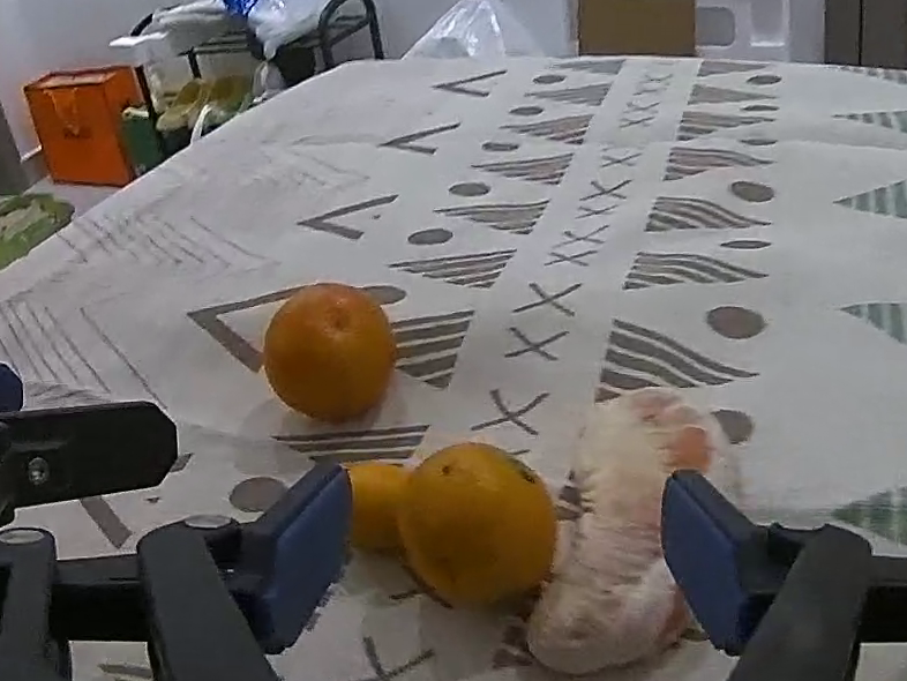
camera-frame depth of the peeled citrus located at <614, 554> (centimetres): 19
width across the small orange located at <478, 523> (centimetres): 4
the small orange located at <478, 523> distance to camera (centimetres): 18
